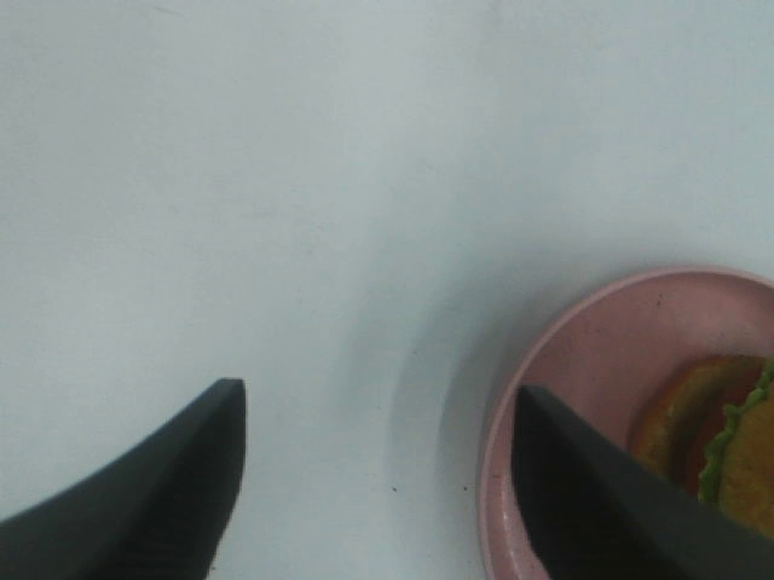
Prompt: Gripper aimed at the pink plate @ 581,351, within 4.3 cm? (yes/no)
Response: No.

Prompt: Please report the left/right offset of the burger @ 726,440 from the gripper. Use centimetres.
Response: Right: 13 cm.

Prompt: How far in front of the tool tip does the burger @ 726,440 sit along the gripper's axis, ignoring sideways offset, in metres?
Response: About 0.08 m.

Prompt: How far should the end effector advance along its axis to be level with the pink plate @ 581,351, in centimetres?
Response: About 12 cm.

